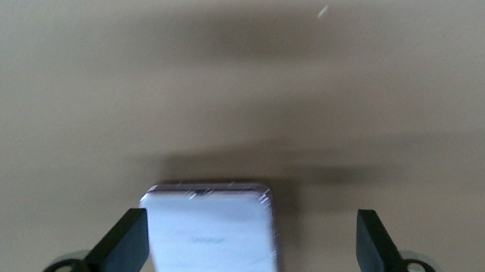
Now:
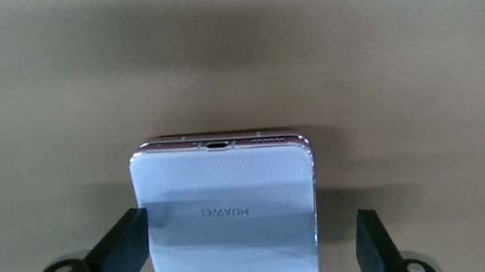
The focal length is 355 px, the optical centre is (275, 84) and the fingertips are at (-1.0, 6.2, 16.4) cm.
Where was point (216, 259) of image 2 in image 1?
out of view
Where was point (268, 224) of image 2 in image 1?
[238, 251]
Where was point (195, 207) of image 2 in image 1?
[185, 235]
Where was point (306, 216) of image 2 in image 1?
[265, 247]
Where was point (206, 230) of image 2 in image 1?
[195, 252]
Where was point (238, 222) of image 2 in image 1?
[217, 248]
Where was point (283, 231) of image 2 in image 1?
[249, 256]
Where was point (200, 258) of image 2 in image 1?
out of view
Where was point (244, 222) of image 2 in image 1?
[221, 248]
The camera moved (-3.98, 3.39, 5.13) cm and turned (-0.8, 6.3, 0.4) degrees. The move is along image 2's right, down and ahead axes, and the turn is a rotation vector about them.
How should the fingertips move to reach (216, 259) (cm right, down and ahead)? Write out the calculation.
Match in image 1: out of view, so can't triangulate
Depth ~ 15.6 cm
Right of the camera = (x - centre x) * depth / focal length = (216 - 275) * 15.6 / 355 = -2.6 cm
Down from the camera = (y - centre y) * depth / focal length = (259 - 84) * 15.6 / 355 = 7.7 cm
Offset = (right, down, depth) - fingertips = (-2.6, 7.7, 15.6) - (-1.0, 6.2, 16.4) = (-1.6, 1.5, -0.8) cm
Between the fingers? maybe
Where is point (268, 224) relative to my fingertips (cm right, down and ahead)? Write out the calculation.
Match in image 1: (238, 251)
Lens distortion: small
With the camera's turn undone = (238, 251) rotated by (0.8, -6.3, -0.4) degrees = (199, 248)
Disparity in x = 199 - 268 = -69 px
Pixels from centre = 199 - 275 = -76 px
Depth = (focal length * move right - pixels from centre * move ahead) / disparity = (355 * (-3.98) - (-76) * 5.13) / (-69) = (-1412.9 - (-389.88)) / (-69) = -1023.02 / (-69) = 14.8 cm
Right of the camera = (x - centre x) * depth / focal length = (268 - 275) * 14.8 / 355 = -0.3 cm
Down from the camera = (y - centre y) * depth / focal length = (224 - 84) * 14.8 / 355 = 5.8 cm
Offset = (right, down, depth) - fingertips = (-0.3, 5.8, 14.8) - (-1.0, 6.2, 16.4) = (0.7, -0.4, -1.6) cm
Between the fingers? yes
